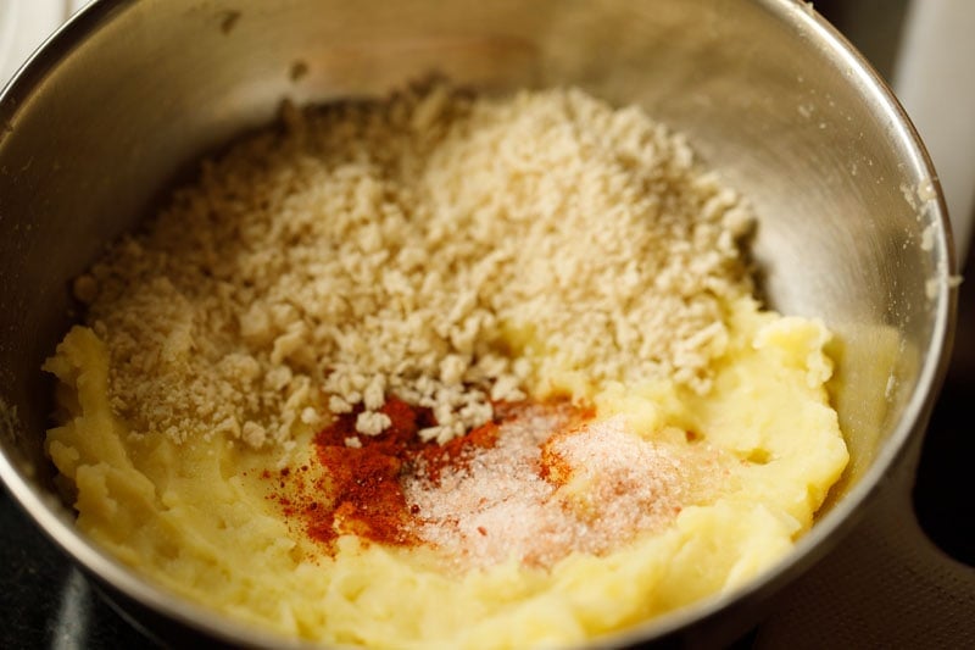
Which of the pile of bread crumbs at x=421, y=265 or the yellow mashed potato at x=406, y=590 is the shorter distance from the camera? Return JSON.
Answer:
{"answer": "yellow mashed potato"}
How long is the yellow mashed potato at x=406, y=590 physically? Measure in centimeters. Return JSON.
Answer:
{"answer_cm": 15.7}
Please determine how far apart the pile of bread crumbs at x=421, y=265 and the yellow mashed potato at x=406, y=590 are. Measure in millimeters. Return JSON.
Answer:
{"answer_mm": 96}
